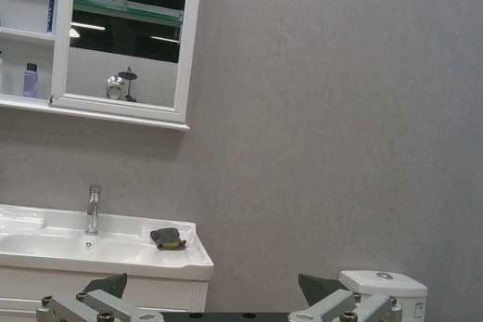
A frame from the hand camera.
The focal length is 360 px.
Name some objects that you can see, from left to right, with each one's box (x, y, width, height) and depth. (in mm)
- purple bottle: [23, 62, 15, 35]; 1203 mm
- silver faucet: [85, 185, 16, 50]; 1283 mm
- dark gray cloth: [150, 227, 36, 24]; 1247 mm

